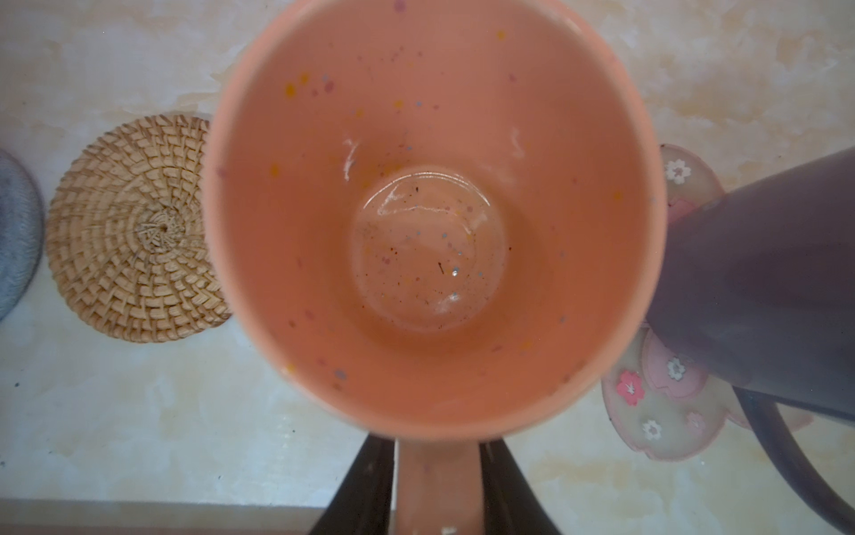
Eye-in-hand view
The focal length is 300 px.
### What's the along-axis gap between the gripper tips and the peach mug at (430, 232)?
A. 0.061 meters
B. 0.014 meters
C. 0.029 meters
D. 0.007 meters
A.

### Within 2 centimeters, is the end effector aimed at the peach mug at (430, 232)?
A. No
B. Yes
A.

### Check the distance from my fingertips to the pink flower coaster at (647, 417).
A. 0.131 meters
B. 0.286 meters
A.

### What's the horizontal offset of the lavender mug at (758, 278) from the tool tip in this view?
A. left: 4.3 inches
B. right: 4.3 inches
B.

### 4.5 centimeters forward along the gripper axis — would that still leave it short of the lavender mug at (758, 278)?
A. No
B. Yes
A.

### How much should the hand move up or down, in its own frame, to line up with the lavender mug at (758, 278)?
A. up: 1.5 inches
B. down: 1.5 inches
A.

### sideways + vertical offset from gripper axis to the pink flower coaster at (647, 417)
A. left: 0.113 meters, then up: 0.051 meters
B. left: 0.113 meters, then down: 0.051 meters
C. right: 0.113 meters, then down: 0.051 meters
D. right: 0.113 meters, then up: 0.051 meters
C.

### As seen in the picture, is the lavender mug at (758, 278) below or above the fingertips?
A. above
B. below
A.

